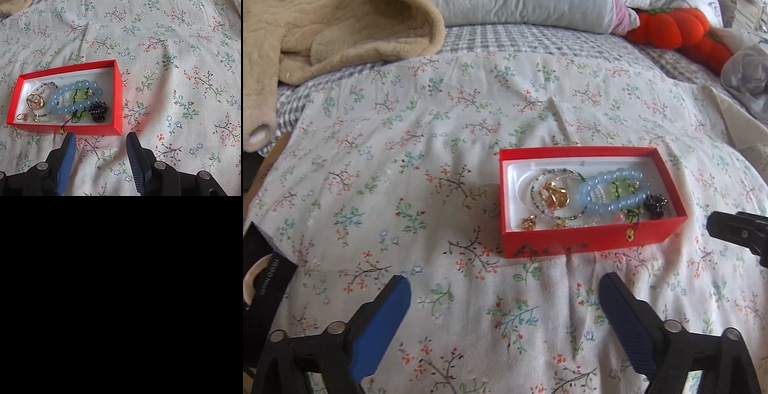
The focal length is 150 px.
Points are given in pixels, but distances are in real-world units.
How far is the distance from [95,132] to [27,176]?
0.13 meters

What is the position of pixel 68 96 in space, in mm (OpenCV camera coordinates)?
(-78, -2, 221)

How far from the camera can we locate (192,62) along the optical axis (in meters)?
0.25

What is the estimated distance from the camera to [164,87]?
0.777 feet

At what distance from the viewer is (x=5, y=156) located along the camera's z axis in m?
0.23

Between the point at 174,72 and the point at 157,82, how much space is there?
0.113 ft

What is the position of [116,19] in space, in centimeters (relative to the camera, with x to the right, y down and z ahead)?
(-0.7, -19.9, 35.8)

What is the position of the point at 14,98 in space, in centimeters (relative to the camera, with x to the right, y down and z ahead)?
(-18.0, 0.1, 21.8)

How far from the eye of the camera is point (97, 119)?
0.623ft

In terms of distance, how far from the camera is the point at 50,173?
6.7 cm

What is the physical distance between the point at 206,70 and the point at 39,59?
1.167 ft

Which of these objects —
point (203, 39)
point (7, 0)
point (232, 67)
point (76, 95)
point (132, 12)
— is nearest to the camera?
point (76, 95)

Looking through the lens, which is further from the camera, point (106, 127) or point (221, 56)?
point (221, 56)

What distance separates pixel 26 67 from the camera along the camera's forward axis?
1.013 feet

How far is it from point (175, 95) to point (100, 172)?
0.16m

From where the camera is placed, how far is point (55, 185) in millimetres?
60

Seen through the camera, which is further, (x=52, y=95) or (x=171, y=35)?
(x=171, y=35)

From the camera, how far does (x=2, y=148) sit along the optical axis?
0.23 metres

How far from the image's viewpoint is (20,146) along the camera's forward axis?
0.23 m

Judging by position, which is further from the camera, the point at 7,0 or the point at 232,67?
the point at 7,0

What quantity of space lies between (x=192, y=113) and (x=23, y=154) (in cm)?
29.6

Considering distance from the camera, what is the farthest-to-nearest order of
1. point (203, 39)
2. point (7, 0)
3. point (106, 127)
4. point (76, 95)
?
point (7, 0)
point (203, 39)
point (76, 95)
point (106, 127)

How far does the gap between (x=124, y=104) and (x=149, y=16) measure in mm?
250
